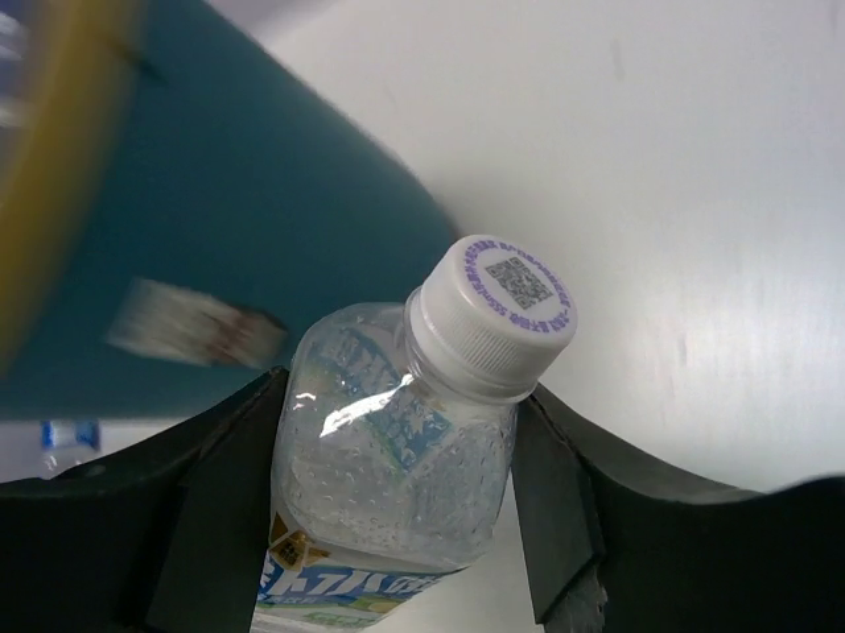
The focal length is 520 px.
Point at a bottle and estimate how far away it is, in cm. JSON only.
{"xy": [398, 425], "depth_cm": 11.0}
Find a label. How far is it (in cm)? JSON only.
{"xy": [165, 322], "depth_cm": 19.7}
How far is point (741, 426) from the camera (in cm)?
26.6
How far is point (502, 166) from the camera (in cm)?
39.8
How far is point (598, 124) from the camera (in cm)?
35.7
